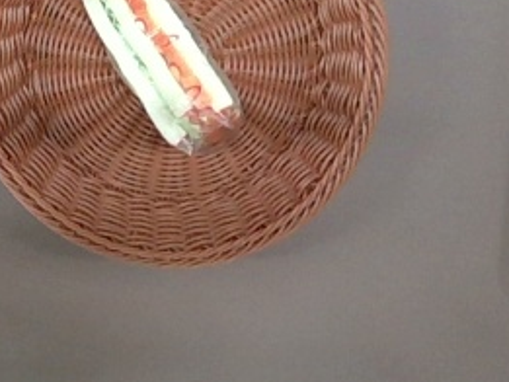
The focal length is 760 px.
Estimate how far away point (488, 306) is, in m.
0.624
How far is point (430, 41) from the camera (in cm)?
56.5
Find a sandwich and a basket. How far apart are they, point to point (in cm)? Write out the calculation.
Sandwich: pixel (158, 49), depth ~ 48.1 cm
Basket: pixel (295, 172), depth ~ 56.3 cm
Difference in the image plane ~ 12.9 cm
Depth difference = 56.3 - 48.1 = 8.2 cm
Straight-line distance = sqrt(difference in the image plane**2 + depth difference**2) = sqrt(12.9**2 + 8.2**2) = 15.3 cm
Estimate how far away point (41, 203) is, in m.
0.554
